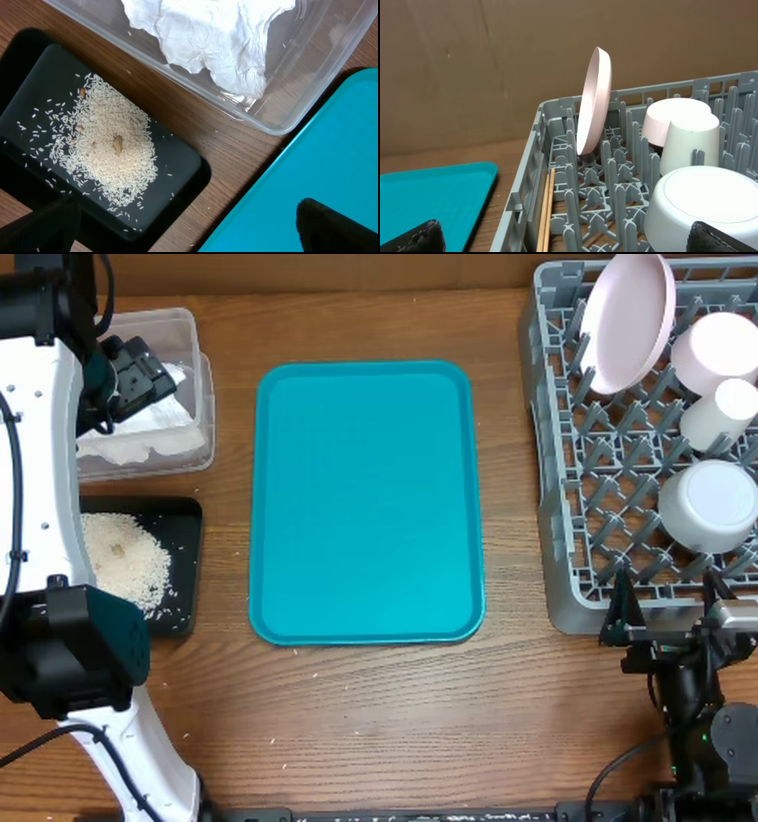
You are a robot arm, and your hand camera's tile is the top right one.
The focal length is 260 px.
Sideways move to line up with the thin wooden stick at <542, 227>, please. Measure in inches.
I'd say 1.1 inches left.

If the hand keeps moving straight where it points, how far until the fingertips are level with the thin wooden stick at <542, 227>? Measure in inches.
About 6.7 inches, forward only.

